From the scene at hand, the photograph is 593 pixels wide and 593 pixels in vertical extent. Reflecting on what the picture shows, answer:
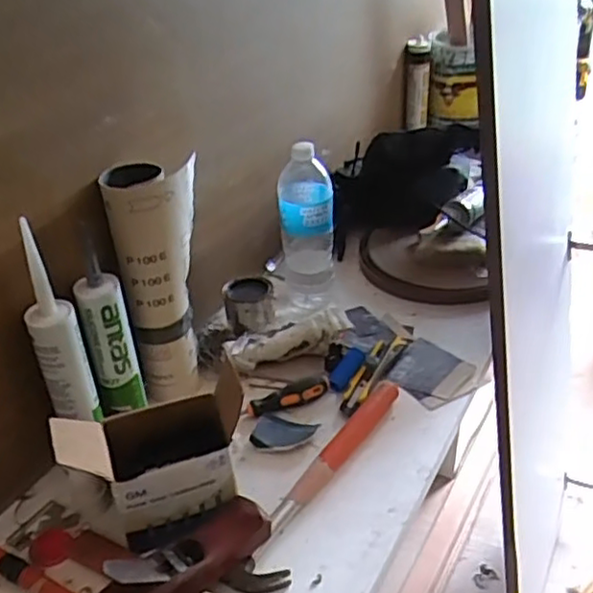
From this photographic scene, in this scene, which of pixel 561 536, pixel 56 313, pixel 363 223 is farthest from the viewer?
pixel 561 536

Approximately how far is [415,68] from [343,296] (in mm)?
635

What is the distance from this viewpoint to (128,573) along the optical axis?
1.915 feet

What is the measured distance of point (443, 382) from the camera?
34.78 inches

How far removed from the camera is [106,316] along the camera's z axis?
74.2cm

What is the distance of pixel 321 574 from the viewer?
0.664m

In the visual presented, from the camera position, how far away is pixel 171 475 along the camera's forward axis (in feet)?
2.158

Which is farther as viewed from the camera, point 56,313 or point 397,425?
point 397,425

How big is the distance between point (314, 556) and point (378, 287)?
0.476 meters

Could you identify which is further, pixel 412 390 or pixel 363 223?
pixel 363 223

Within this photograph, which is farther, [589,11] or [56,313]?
[589,11]

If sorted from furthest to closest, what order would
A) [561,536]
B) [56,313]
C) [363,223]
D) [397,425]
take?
[561,536] → [363,223] → [397,425] → [56,313]

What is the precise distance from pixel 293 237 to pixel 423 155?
0.274 metres

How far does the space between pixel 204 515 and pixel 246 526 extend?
53 mm

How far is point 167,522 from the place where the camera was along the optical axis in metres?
0.684

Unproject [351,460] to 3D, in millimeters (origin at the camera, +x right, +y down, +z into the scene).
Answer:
(65, 191, 783)

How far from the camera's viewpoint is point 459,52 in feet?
4.716

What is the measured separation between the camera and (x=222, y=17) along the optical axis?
84.1 cm

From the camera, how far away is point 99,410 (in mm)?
765

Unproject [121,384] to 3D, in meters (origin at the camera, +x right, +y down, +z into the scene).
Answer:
(-0.205, 0.103, 0.788)

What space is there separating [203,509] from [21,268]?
308 mm

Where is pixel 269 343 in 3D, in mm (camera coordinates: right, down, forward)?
(-38, 64, 927)

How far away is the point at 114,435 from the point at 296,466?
212 millimetres
